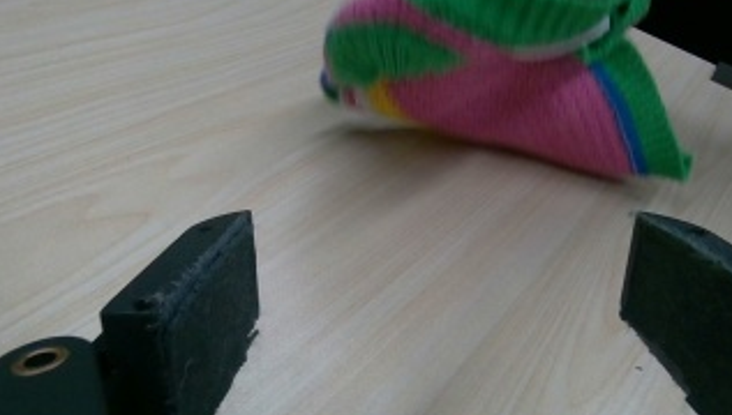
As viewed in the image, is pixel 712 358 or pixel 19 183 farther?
pixel 19 183

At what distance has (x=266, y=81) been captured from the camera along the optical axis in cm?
28.8

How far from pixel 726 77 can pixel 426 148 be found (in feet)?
1.032

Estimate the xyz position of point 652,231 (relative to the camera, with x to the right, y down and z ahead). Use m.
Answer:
(0.050, 0.004, 0.084)

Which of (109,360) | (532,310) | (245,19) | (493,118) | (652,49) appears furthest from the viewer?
(652,49)

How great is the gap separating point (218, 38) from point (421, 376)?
24.1 centimetres

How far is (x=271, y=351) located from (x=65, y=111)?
0.521 ft

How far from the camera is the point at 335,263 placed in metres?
0.203

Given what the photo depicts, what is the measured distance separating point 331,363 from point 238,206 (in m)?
0.082

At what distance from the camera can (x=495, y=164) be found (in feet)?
0.875

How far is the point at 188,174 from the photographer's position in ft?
0.741

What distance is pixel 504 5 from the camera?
18.5 cm

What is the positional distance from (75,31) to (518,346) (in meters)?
0.289

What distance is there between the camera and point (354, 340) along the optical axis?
0.591ft

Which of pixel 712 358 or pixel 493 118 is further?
pixel 493 118

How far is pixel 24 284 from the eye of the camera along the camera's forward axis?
17.6 cm

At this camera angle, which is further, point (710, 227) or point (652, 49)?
point (652, 49)

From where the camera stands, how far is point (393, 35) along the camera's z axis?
8.24 inches

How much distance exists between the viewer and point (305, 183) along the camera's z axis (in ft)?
0.768

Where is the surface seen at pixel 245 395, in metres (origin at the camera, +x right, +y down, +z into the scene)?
(-0.038, 0.060, 0.161)

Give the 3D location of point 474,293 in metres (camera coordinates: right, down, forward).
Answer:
(0.045, 0.035, 0.203)

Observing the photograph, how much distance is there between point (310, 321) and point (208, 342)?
0.106m

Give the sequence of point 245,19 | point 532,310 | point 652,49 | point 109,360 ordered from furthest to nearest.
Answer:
point 652,49
point 245,19
point 532,310
point 109,360
